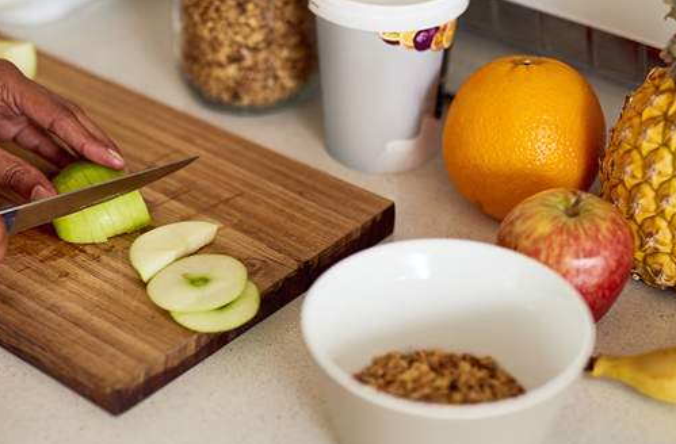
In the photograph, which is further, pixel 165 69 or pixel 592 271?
pixel 165 69

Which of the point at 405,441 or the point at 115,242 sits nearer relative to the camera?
the point at 405,441

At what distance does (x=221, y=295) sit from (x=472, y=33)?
47 cm

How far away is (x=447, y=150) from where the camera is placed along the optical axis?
93 cm

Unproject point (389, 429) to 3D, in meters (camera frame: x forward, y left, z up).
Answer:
(0.66, -0.03, -0.12)

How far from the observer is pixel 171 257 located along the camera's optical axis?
33.2 inches

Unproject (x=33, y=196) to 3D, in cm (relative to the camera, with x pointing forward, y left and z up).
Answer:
(87, 23, 2)

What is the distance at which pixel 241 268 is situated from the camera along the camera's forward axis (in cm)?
83

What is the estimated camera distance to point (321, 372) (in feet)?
2.26

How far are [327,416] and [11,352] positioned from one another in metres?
0.22

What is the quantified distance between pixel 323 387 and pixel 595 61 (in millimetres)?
492

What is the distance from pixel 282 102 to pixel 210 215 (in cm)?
20

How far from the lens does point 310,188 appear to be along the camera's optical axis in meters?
0.94

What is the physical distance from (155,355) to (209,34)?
37 cm

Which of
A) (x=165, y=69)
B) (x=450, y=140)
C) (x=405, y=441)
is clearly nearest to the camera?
(x=405, y=441)

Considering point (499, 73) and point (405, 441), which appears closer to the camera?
point (405, 441)

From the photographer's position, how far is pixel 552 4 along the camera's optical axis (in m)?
1.03

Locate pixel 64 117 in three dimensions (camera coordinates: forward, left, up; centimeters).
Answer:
(91, 22, 8)

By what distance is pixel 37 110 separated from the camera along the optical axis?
919 mm

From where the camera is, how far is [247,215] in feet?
2.99

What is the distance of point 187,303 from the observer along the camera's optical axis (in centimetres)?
79

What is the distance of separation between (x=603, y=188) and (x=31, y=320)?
421 millimetres

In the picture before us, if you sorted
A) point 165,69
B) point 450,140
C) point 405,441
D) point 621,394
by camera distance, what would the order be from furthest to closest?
point 165,69 → point 450,140 → point 621,394 → point 405,441
